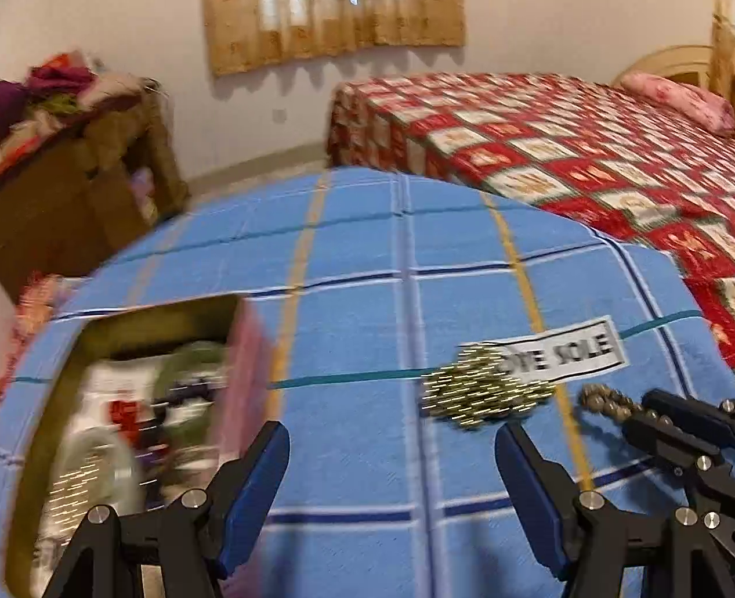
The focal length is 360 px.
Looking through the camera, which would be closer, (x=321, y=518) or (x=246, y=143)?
(x=321, y=518)

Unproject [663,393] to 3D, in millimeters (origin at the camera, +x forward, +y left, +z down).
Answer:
(123, -142, 42)

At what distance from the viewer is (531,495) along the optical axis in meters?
0.073

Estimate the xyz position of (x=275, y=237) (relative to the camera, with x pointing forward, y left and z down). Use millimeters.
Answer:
(300, 80, -54)

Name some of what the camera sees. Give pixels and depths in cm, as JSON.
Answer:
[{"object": "pink tin", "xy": [248, 375], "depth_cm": 16.3}]

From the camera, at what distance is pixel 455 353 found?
0.644 feet

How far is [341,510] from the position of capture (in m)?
0.139

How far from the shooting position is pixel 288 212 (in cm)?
32.8

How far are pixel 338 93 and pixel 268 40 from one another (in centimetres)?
90.1

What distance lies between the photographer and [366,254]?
26.5 cm

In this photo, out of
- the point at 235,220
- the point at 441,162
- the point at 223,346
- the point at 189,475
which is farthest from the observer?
the point at 441,162

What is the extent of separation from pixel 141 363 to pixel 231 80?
202.7 centimetres

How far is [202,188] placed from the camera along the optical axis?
2.000m

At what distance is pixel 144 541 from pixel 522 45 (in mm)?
2750

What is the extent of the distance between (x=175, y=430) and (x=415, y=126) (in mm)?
617

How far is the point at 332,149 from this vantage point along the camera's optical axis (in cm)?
135.3

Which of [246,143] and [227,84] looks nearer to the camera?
[227,84]

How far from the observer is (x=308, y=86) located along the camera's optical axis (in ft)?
5.977
